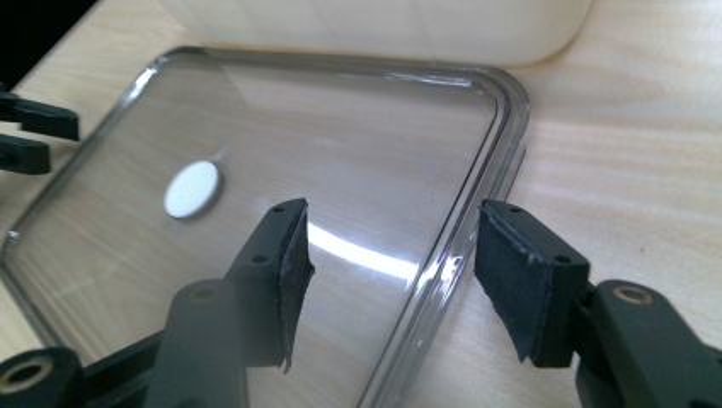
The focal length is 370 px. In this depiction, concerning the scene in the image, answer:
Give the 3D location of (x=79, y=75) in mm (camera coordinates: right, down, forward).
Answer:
(-281, -128, 367)

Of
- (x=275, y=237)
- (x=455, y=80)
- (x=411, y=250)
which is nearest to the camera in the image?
(x=275, y=237)

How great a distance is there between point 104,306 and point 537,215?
209 millimetres

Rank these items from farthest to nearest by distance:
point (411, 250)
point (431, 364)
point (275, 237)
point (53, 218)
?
point (53, 218), point (411, 250), point (431, 364), point (275, 237)

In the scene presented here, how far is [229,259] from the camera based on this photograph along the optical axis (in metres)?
0.171

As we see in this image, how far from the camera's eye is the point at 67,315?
0.200 meters

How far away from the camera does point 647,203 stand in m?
0.114

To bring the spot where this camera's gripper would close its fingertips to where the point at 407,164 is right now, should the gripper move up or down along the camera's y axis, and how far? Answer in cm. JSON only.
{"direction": "up", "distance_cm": 2.3}

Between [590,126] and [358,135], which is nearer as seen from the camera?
[590,126]

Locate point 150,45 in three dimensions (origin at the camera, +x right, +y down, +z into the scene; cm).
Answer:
(-18.7, -14.2, 32.9)

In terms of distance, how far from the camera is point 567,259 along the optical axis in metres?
0.070

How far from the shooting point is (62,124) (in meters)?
0.274

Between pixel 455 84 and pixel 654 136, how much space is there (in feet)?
0.255

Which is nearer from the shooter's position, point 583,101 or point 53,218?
point 583,101

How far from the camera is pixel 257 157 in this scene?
0.196 metres

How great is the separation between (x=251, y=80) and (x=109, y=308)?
0.152m

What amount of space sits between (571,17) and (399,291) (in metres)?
0.123

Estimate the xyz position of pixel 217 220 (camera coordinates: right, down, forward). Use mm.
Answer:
(-72, 8, 186)

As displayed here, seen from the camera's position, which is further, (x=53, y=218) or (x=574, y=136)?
(x=53, y=218)

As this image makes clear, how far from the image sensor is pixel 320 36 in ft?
0.674

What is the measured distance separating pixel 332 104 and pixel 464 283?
0.115m

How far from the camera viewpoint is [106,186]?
0.246 metres

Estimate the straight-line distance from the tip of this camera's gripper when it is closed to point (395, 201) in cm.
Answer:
3.8

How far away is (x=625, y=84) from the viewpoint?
0.135 meters

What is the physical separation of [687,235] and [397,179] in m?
0.095

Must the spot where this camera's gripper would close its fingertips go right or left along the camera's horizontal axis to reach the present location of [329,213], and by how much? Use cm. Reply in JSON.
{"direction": "left", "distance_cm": 2.2}

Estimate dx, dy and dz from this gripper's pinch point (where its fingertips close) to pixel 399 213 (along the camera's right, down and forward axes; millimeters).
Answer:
(7, -3, 34)
